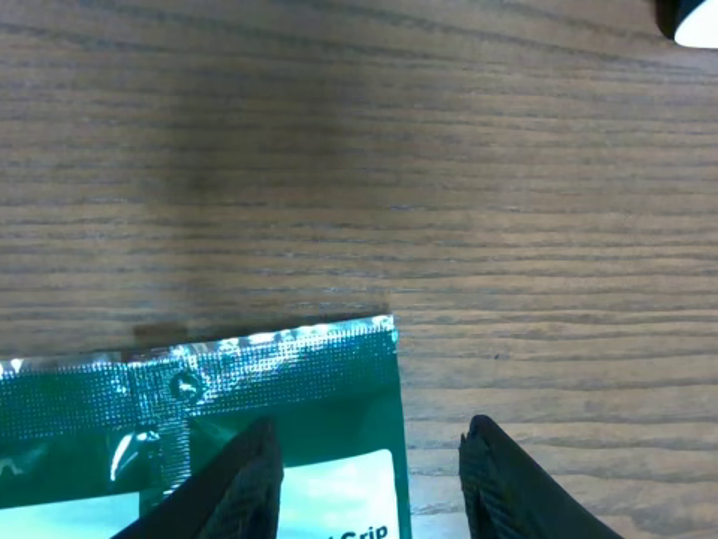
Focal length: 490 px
Q1. how far forward must the claw go to be level with the mint-green packet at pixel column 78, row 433
Report lengths in cm.
A1. 4.0 centimetres

Q2. How far sideways must you move the gripper to be aligned with the mint-green packet? Report lengths in cm.
A2. Left by 8.9 centimetres

